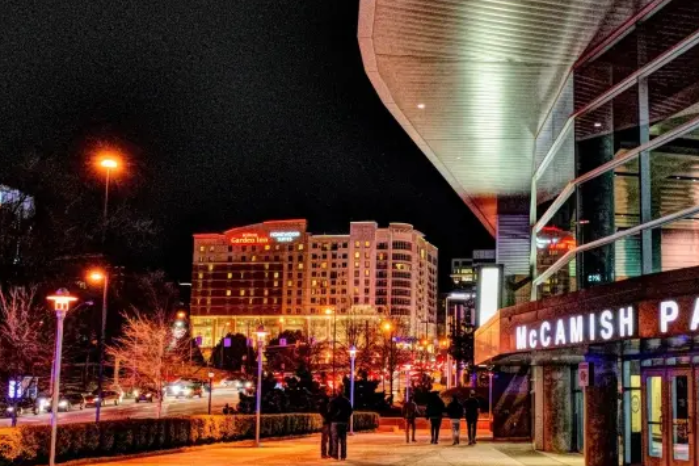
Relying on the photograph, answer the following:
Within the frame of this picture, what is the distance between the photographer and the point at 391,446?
26836 mm

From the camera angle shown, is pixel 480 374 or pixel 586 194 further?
pixel 480 374

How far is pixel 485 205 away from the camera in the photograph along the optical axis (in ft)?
127

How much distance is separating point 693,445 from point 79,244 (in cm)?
4184

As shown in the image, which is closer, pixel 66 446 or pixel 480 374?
pixel 66 446

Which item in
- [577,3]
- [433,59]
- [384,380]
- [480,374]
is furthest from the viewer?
[384,380]

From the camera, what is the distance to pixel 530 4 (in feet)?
59.5

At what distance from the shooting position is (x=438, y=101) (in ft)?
81.3

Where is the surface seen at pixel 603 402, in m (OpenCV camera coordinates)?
(5.52, 3.67, 17.88)

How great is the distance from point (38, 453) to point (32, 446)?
0.34 m

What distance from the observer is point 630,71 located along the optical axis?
771 inches

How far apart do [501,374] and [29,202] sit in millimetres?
31350

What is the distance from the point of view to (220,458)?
2237 cm

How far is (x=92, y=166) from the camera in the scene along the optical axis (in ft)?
160

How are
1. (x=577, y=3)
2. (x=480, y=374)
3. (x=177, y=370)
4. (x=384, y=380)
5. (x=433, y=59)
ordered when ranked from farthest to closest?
(x=384, y=380) → (x=480, y=374) → (x=177, y=370) → (x=433, y=59) → (x=577, y=3)

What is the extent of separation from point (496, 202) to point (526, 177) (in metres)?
4.61

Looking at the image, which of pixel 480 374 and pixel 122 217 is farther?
pixel 480 374

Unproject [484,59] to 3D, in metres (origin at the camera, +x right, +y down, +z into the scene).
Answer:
(3.43, -4.38, 21.39)

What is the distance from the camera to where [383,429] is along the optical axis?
43.5m

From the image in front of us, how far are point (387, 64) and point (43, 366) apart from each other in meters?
25.6

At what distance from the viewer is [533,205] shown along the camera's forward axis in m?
27.4

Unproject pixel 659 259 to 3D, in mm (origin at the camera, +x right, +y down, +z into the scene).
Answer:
(6382, 534, 16985)

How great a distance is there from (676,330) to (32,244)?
4393 cm
